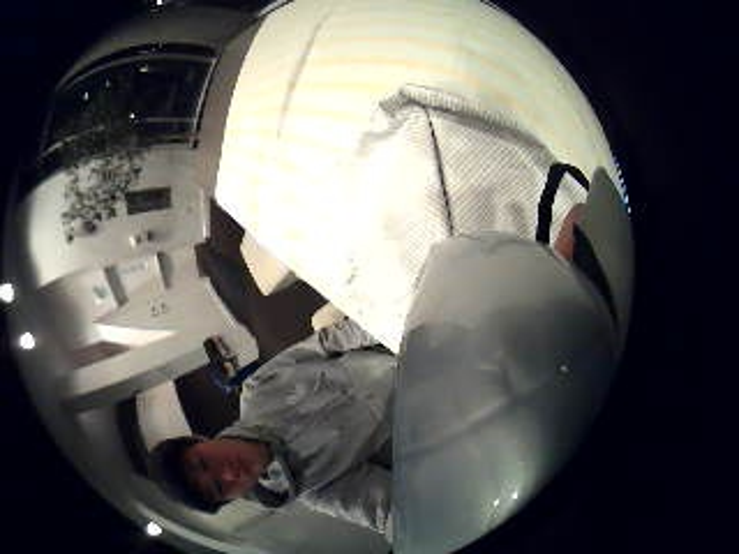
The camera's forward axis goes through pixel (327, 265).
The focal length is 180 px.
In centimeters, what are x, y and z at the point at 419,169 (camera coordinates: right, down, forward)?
(11.6, -12.2, 19.6)

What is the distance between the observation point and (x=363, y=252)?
0.291 metres

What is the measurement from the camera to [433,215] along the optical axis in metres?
0.195

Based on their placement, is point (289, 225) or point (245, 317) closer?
point (289, 225)

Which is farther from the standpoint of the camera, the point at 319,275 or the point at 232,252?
the point at 232,252

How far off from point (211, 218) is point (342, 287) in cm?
279.8

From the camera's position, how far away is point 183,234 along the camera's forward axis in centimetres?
232.0

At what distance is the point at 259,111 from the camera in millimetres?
381

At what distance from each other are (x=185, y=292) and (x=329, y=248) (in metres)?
3.655

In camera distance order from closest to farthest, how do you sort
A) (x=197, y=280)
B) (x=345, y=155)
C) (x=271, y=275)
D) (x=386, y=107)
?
(x=386, y=107) < (x=345, y=155) < (x=271, y=275) < (x=197, y=280)

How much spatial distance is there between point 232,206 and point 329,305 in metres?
0.609

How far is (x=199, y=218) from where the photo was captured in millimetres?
2414

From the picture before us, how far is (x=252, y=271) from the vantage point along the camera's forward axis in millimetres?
1254

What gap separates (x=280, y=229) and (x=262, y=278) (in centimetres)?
83.4

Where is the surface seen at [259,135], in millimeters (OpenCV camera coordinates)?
(-187, -358, 403)

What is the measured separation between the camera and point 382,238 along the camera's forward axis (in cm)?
25.8

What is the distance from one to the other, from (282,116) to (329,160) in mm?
199

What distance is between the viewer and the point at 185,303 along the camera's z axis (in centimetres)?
259.4

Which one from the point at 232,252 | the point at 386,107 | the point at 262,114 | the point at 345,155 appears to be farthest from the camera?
the point at 232,252

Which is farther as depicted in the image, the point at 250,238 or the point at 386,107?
the point at 250,238

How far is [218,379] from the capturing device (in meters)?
2.096

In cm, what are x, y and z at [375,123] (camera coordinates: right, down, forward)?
(6.0, -18.0, 18.5)

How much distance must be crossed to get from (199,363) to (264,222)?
10.043 feet
